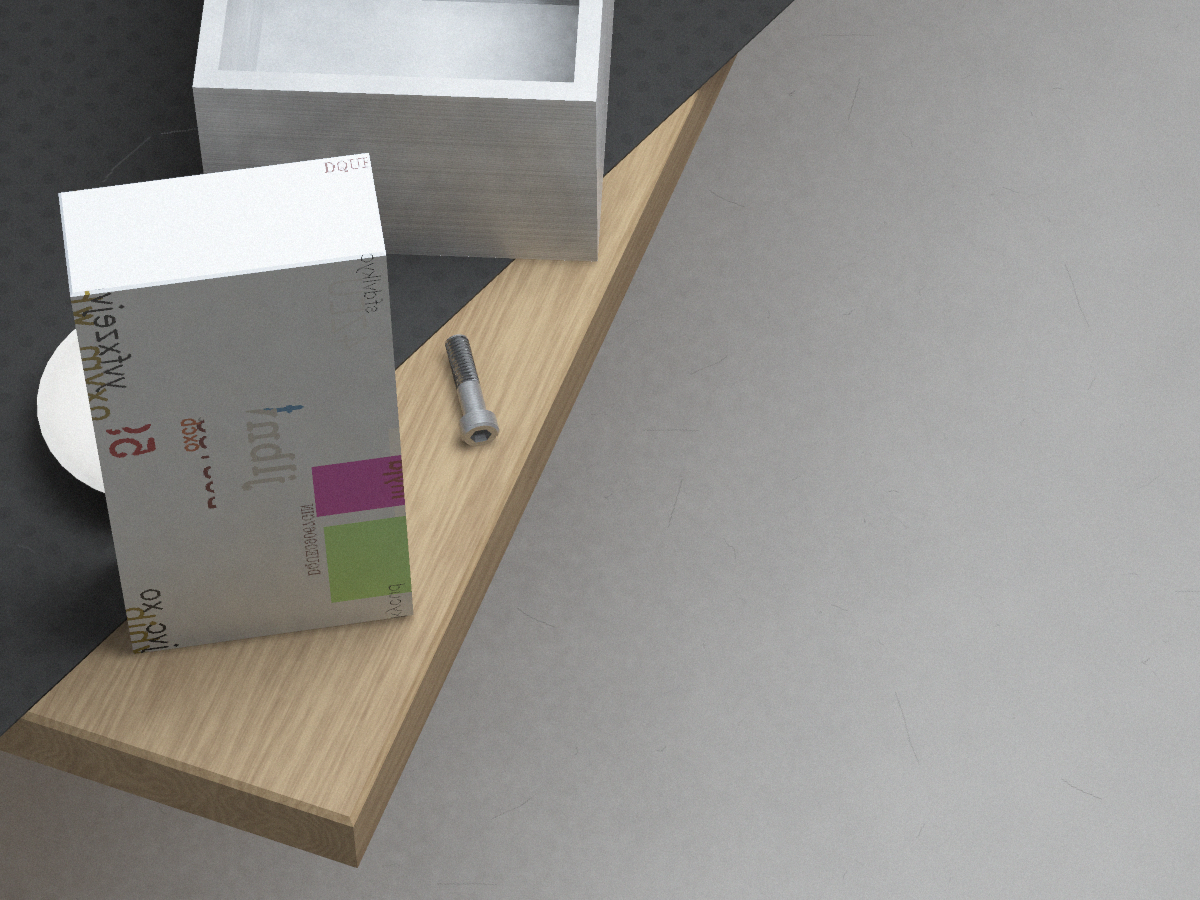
Input: The bolt seen at [470, 394] from the box seen at [243, 398], distance? Reply in plain English.
Output: Straight-line distance, the bolt seen at [470, 394] to the box seen at [243, 398]: 0.16 m.
Input: Taking the spot at [421, 194] as the reference, how far behind it is the spot at [646, 282] in depth? Reply in plain English.
Output: With the spot at [421, 194] set to zero depth, the spot at [646, 282] sits at 0.80 m.
Input: What's the distance from my viewpoint to the bolt seen at [470, 394]? Reply in plain English.
Output: Looking through the camera, the bolt seen at [470, 394] is about 1.37 m away.
Input: At what distance from the camera does the box seen at [243, 398] appear? Reply in plain English.
Output: Along the camera's viewing axis, the box seen at [243, 398] is 1.22 m out.
Input: How far does the spot at [381, 44] sit from the spot at [863, 891]? Reply in plain English.
Output: Taking depth into account, the spot at [863, 891] and the spot at [381, 44] are 0.65 m apart.
Input: Find which of the spot at [551, 240] and the spot at [623, 303] lies farther from the camera. Reply in plain English.
Output: In this photo, of the spot at [551, 240] and the spot at [623, 303], the more distant one is the spot at [623, 303].
Input: So how far away from us is the spot at [863, 891] in this picture? Reply in plain English.
Output: The spot at [863, 891] sits 1.98 m from the camera.
